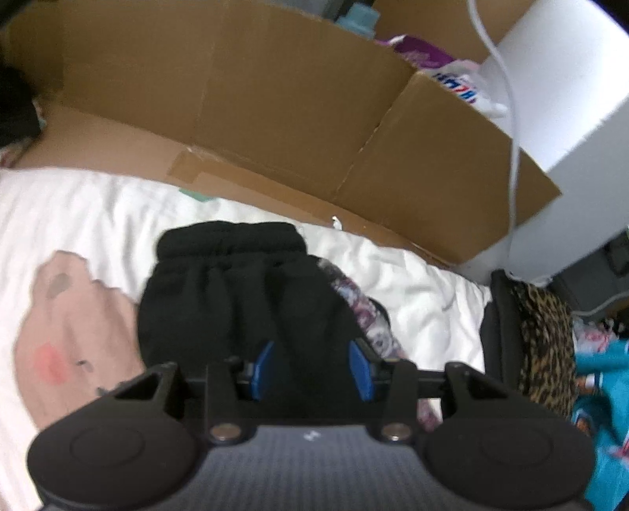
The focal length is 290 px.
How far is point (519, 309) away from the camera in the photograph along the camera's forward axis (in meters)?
0.344

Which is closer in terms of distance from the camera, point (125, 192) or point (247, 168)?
point (125, 192)

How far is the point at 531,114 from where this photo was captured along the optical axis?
0.269 metres

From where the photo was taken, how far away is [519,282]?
1.231 ft

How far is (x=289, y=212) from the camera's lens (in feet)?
1.136

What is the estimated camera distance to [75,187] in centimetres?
22.7

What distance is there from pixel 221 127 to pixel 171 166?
80 millimetres

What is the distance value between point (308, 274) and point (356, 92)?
0.612 ft

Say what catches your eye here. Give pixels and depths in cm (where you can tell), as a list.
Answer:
- black garment [236,299]
- cardboard box [275,106]: 27.6 cm
- white bed sheet [413,291]: 32.4 cm

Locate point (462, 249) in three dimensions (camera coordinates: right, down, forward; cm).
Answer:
(21.0, -3.9, 37.0)

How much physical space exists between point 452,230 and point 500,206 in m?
0.076

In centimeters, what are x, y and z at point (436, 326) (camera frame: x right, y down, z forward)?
(14.5, 5.9, 31.8)

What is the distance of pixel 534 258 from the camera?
13.85 inches

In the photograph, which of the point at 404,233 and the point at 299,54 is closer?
the point at 299,54

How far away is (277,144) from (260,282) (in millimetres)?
189

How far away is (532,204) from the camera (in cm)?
26.3

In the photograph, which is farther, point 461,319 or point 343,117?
point 461,319

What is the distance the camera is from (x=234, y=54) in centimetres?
23.0
